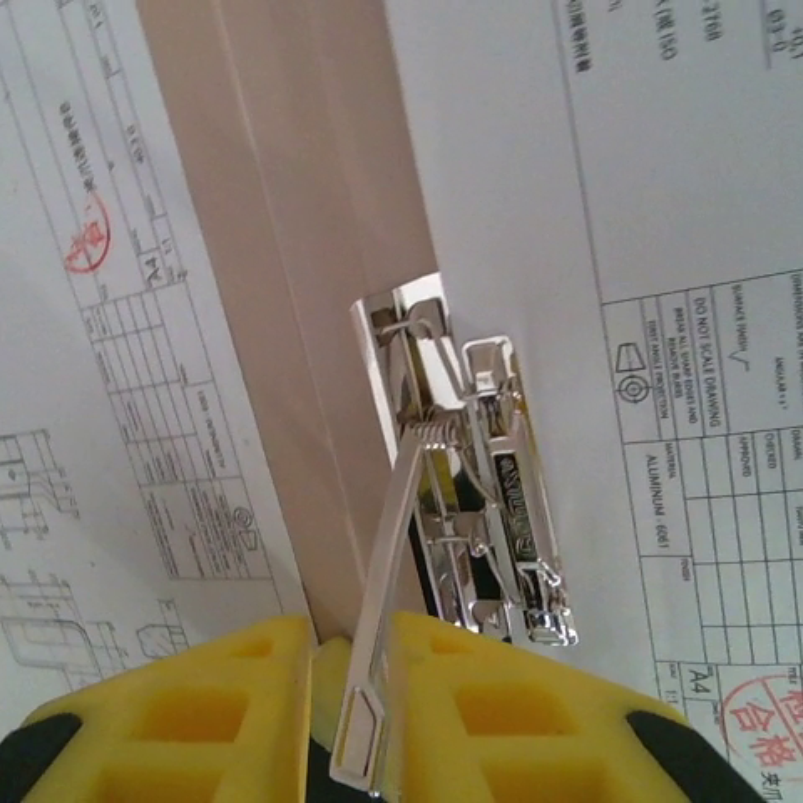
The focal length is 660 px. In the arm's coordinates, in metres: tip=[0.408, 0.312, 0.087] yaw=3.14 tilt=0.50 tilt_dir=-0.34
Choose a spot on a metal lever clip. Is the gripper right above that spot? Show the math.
Metal lever clip: pixel (496, 504)
Where the gripper would land: (472, 486)
Error right in the image ~ 0.006 m
Error up in the image ~ -0.003 m
Image right, in the arm's axes = (cos(yaw), sin(yaw)) = (cos(3.14), sin(3.14)) = (-1.000, 0.002)
Image up, in the arm's axes = (-sin(yaw), cos(yaw)) = (-0.002, -1.000)
Move = error right * image right + error up * image up = 0.006 * (-1.000, 0.002) + (-0.003) * (-0.002, -1.000) = (-0.006, 0.003) m
Target = tip + move = (0.408, 0.312) + (-0.006, 0.003) = (0.402, 0.315) m
Distance to move = sqrt((-0.006)**2 + 0.003**2) = 0.007 m
Lined up (within 0.02 m)? 0.007 < 0.02, so yes
